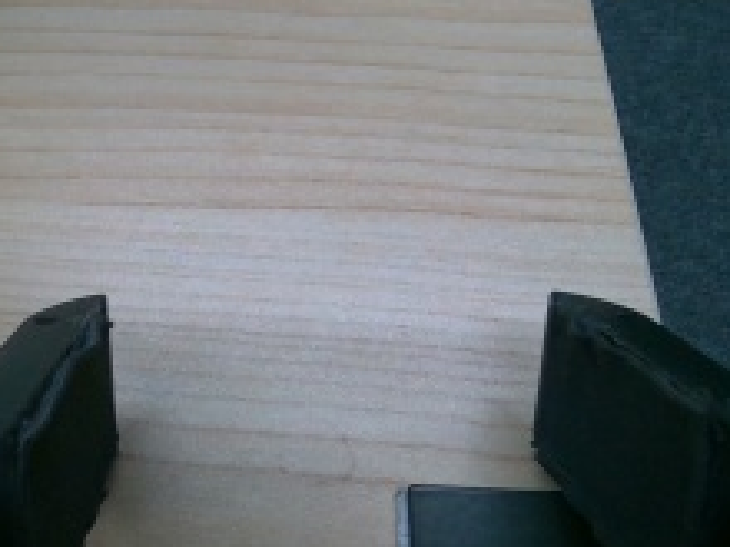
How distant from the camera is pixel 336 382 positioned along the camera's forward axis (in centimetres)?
11.2

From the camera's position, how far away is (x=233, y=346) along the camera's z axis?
11.4cm

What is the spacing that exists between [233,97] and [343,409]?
6.8cm

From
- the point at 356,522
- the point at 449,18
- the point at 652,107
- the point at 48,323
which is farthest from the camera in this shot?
the point at 652,107

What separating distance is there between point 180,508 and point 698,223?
1.036 m

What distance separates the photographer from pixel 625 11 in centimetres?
124.6

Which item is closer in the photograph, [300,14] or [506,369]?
[506,369]

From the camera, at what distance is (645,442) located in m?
0.075

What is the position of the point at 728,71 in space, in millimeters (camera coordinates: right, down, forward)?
(545, -307, 1188)

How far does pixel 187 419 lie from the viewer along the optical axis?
0.348 ft

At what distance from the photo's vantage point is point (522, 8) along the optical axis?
16.5cm

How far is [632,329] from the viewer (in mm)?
84

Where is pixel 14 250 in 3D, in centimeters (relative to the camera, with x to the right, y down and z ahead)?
(-6.0, -0.4, 11.8)

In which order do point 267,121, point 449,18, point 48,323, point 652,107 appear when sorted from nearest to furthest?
point 48,323
point 267,121
point 449,18
point 652,107

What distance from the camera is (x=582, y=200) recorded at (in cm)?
13.7

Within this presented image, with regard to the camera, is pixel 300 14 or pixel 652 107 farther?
pixel 652 107

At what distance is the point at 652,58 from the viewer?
1.189m

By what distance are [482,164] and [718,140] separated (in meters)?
1.090

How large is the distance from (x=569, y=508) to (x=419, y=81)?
3.43 inches

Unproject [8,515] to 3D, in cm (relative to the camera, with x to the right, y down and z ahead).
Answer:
(-3.1, 2.1, 5.9)

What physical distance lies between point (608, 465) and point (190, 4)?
0.127 metres

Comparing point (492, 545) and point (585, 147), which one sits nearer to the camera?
point (492, 545)

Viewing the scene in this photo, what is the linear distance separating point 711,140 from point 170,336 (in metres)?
1.137
